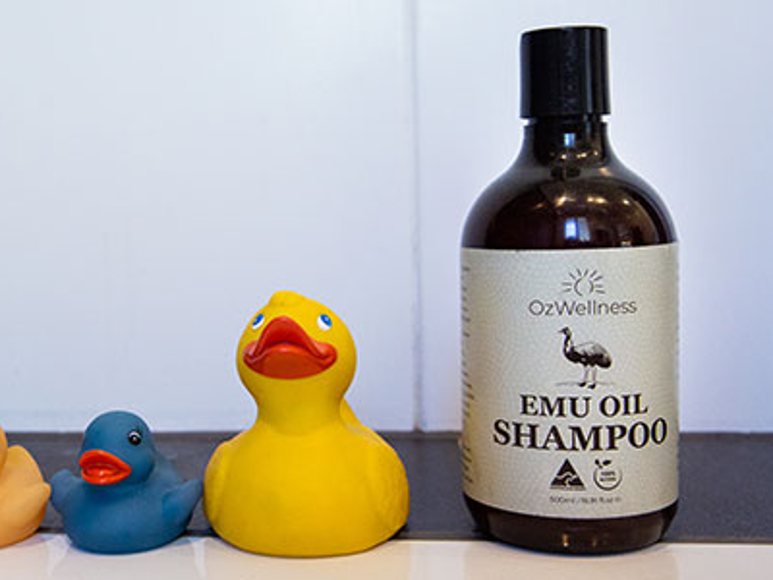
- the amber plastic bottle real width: 3 inches
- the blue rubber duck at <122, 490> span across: 2 inches
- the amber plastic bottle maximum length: 7 inches
